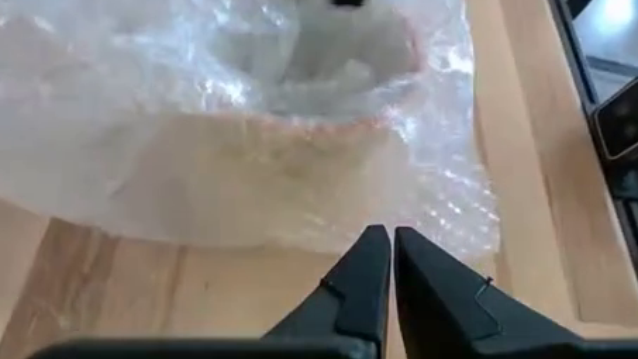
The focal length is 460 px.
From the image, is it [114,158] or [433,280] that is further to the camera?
[114,158]

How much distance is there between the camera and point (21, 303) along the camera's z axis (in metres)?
0.196

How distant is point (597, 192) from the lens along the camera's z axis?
0.942ft

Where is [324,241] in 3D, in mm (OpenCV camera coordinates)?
(3, 31, 229)

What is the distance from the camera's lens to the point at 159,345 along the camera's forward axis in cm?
3.6

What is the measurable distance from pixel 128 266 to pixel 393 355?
12.9 cm

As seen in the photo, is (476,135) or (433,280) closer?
(433,280)

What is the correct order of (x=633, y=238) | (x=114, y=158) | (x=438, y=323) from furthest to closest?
(x=633, y=238) > (x=114, y=158) > (x=438, y=323)

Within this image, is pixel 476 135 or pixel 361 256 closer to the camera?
pixel 361 256

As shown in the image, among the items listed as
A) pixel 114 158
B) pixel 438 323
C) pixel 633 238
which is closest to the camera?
pixel 438 323

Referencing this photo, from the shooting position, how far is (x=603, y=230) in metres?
0.274

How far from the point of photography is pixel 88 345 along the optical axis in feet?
0.120

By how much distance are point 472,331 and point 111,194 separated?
0.184m

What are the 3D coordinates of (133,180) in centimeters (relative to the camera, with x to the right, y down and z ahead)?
(-8.0, 0.1, 20.5)

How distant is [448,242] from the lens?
242 mm

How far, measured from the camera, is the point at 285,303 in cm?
21.7

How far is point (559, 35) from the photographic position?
366 mm

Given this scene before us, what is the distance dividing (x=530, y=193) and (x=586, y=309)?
0.074 meters

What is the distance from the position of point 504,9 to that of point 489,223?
210 mm

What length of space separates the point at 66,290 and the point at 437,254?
177mm

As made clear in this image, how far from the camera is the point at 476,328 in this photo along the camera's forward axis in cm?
6.0

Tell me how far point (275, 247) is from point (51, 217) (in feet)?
0.335

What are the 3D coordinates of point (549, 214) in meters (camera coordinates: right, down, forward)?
(0.143, 0.022, 0.271)
